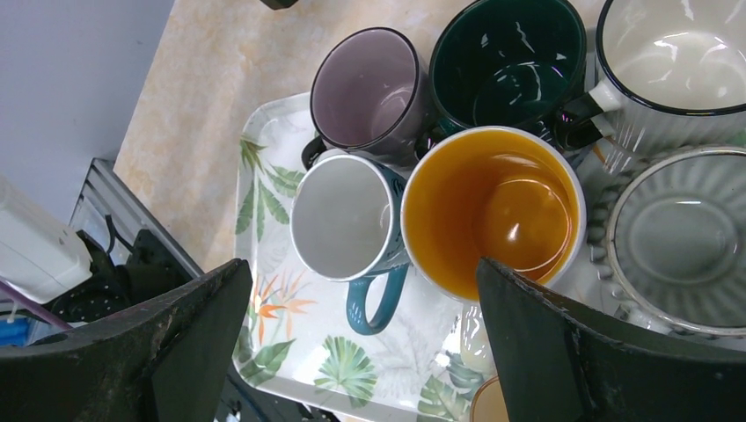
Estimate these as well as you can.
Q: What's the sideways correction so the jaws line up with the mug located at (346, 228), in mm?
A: left by 15 mm
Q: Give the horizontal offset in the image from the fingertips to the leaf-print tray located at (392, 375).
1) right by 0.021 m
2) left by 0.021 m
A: 1
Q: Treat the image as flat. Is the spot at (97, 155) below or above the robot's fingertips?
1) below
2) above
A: 2
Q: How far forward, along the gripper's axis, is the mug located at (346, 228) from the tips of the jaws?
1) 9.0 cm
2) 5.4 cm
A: 1
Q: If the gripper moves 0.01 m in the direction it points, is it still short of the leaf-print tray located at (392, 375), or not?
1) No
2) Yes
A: 2
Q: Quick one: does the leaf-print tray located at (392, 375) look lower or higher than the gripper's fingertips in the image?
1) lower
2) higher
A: 1
